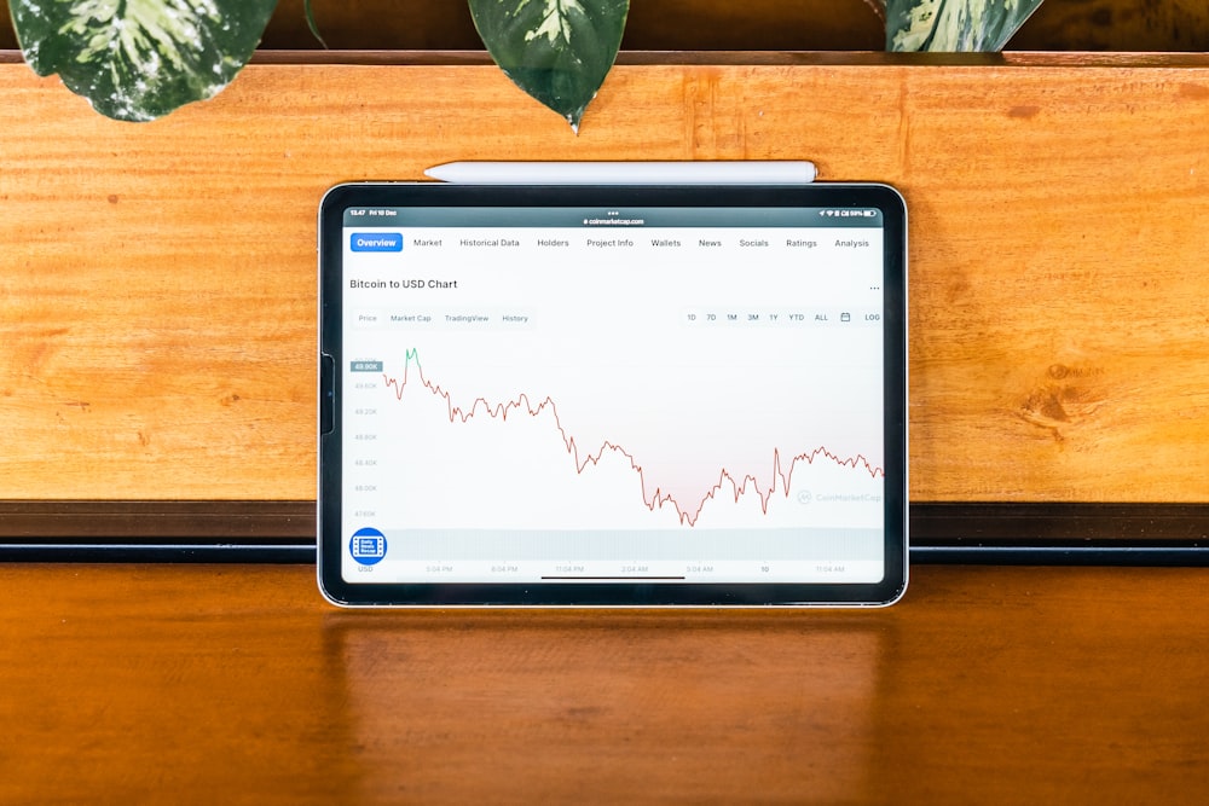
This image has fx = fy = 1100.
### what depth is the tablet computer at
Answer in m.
Around 0.47 m.

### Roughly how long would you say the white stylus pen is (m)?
Around 0.16 m.

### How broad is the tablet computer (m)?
Around 0.24 m.

